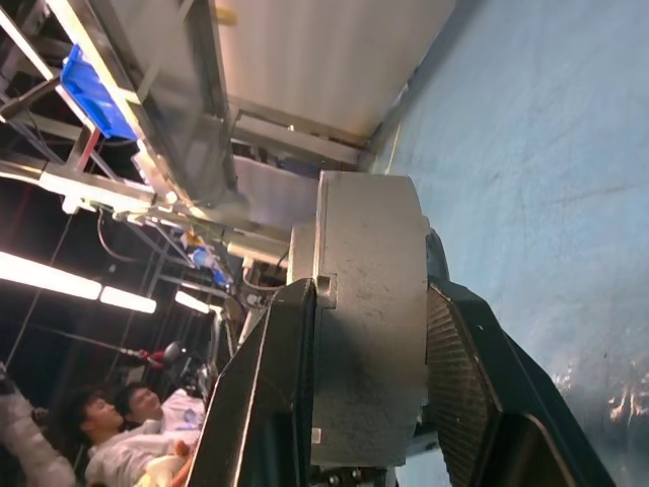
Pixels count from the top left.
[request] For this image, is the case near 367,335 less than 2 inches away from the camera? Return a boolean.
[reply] false
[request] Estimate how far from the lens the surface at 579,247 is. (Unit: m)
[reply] 0.260 meters
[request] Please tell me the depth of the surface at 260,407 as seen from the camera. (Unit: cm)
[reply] 6.1 centimeters
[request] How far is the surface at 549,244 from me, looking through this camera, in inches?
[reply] 11.4 inches
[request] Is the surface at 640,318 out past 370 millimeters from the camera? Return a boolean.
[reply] false
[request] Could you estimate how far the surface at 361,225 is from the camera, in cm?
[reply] 9.9 centimeters
